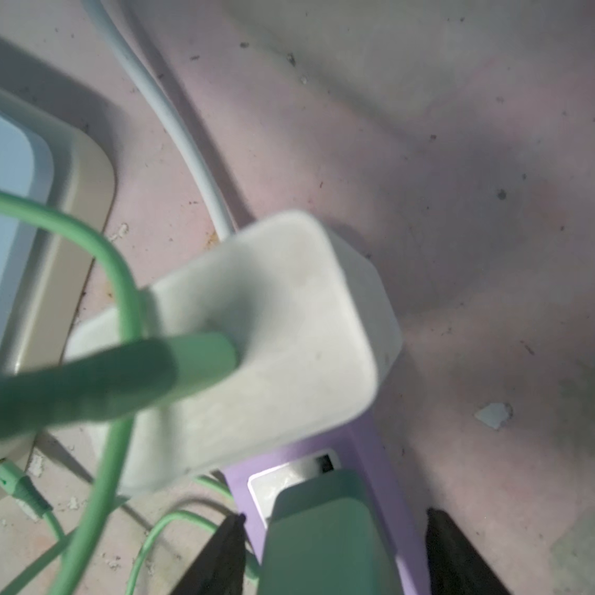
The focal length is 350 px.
<question>The square white charger block at 282,289: does the gripper go up or down in its camera picture to point straight at it? Tell me briefly.</question>
<answer>Go up to aim at the square white charger block at 282,289.</answer>
<question>how far left-right is the square white charger block at 282,289 relative to the hand
Tell me briefly.</question>
<answer>8 mm left or so.</answer>
<question>What's the camera's distance to the square white charger block at 282,289? Tell me briefly.</question>
<answer>It's 61 mm away.</answer>
